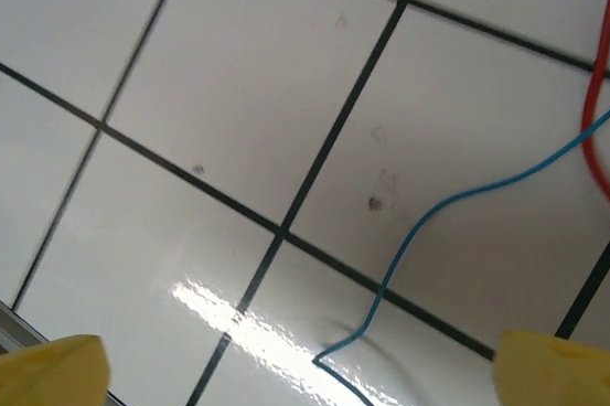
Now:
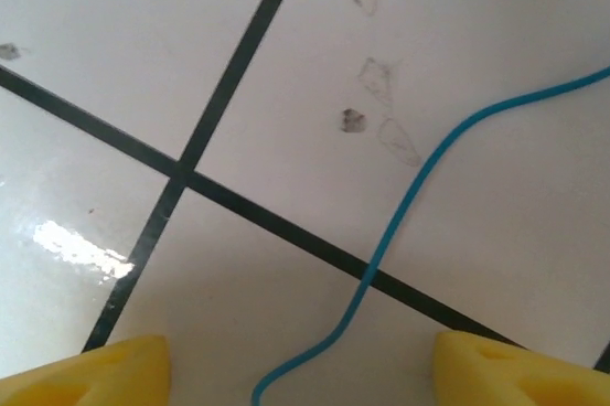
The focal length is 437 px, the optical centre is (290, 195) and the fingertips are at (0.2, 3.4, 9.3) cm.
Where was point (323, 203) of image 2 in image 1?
[359, 250]
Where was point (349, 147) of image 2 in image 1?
[372, 218]
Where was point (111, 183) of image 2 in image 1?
[246, 238]
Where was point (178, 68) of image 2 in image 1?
[282, 176]
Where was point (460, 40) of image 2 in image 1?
[434, 159]
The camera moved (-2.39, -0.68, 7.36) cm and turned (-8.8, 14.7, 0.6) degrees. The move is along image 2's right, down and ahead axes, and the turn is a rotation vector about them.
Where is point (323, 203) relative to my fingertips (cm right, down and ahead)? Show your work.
Match in image 1: (359, 250)
Lens distortion: small
Without the rotation = (359, 250) rotated by (8.8, -14.7, -0.6) degrees = (246, 182)
Shift in x = 246 − 323 = -77 px
Pixels from centre = 246 − 290 = -44 px
Depth = (focal length × move right − pixels from centre × move ahead) ÷ shift = (437 × (-2.39) − (-44) × 7.36) ÷ (-77) = (-1044.43 − (-323.84)) ÷ (-77) = -720.59 ÷ (-77) = 9.4 cm
Right of the camera = (x − centre x) × depth ÷ focal length = (323 − 290) × 9.4 ÷ 437 = 0.7 cm
Down from the camera = (y − centre y) × depth ÷ focal length = (203 − 195) × 9.4 ÷ 437 = 0.2 cm
Offset = (right, down, depth) − fingertips = (0.7, 0.2, 9.4) − (0.2, 3.4, 9.3) = (0.5, -3.2, 0.1) cm
Between the fingers? no
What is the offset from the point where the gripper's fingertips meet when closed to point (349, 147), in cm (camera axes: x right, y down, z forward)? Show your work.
Match in image 1: (372, 218)
Lens distortion: small
Without the rotation = (372, 218) rotated by (8.8, -14.7, -0.6) degrees = (259, 150)
Shift in x = 259 − 349 = -90 px
Pixels from centre = 259 − 290 = -31 px
Depth = (focal length × move right − pixels from centre × move ahead) ÷ shift = (437 × (-2.39) − (-31) × 7.36) ÷ (-90) = (-1044.43 − (-228.16)) ÷ (-90) = -816.27 ÷ (-90) = 9.1 cm
Right of the camera = (x − centre x) × depth ÷ focal length = (349 − 290) × 9.1 ÷ 437 = 1.2 cm
Down from the camera = (y − centre y) × depth ÷ focal length = (147 − 195) × 9.1 ÷ 437 = -1.0 cm
Offset = (right, down, depth) − fingertips = (1.2, -1.0, 9.1) − (0.2, 3.4, 9.3) = (1.0, -4.4, -0.2) cm
Between the fingers? no
